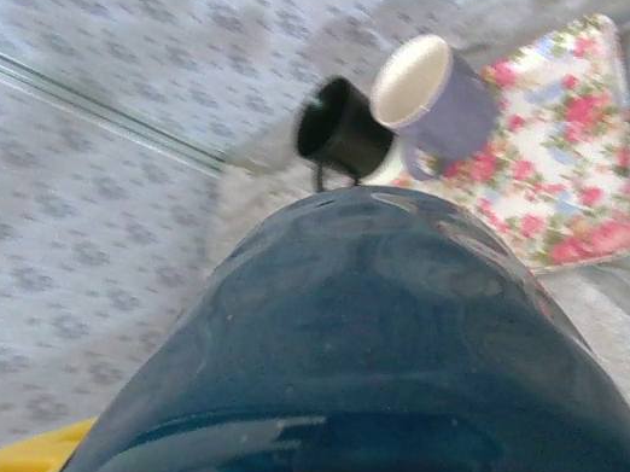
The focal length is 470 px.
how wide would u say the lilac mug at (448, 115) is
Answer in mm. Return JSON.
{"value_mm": 89}
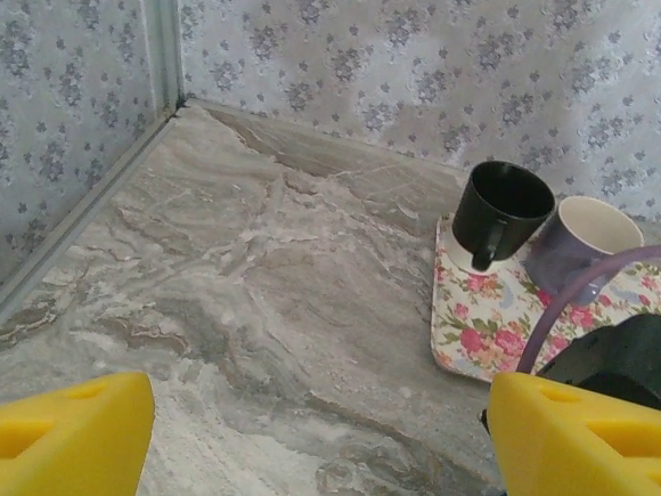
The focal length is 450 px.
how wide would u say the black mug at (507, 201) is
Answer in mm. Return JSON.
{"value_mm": 78}
